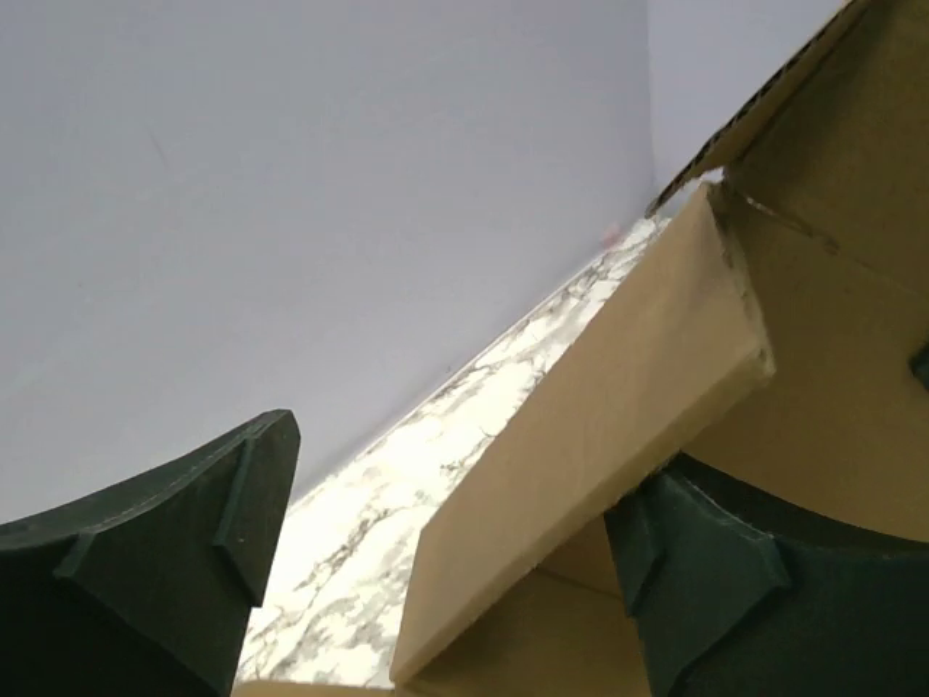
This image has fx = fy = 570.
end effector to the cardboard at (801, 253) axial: 0.03 m
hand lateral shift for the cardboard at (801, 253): 0.09 m right
